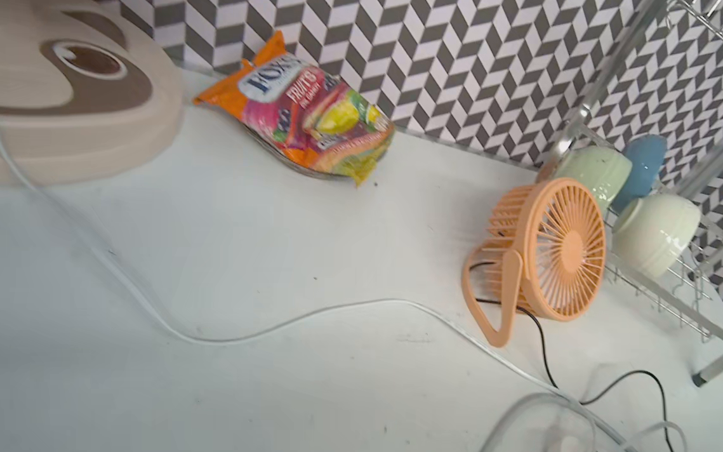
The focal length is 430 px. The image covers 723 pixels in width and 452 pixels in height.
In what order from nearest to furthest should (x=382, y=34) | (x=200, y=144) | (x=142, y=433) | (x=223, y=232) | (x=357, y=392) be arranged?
(x=142, y=433)
(x=357, y=392)
(x=223, y=232)
(x=200, y=144)
(x=382, y=34)

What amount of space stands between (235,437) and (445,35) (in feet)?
1.494

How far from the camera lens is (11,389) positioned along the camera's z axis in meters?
0.276

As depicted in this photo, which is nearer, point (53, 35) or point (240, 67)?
point (53, 35)

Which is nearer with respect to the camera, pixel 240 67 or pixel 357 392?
pixel 357 392

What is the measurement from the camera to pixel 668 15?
20.30 inches

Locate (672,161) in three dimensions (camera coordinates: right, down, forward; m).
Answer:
(0.582, -0.117, 0.705)

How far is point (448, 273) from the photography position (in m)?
0.440

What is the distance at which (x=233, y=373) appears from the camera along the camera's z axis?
312 millimetres

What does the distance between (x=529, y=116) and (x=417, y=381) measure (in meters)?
0.436

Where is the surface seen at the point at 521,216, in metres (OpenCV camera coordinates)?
(0.142, -0.007, 0.357)

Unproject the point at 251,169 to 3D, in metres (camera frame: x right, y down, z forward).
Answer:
(-0.098, -0.048, 0.442)

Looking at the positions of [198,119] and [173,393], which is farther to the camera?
[198,119]

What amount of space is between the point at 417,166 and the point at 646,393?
376mm

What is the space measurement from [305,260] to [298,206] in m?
0.061

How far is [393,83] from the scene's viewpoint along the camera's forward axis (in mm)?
564

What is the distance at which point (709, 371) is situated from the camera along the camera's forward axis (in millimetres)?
431

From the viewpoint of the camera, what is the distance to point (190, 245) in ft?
1.208

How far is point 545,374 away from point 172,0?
0.504 metres

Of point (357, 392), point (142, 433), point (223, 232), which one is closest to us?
point (142, 433)

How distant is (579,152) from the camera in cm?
45.9

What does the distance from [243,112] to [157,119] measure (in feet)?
0.220

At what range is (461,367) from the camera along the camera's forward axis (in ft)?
1.211
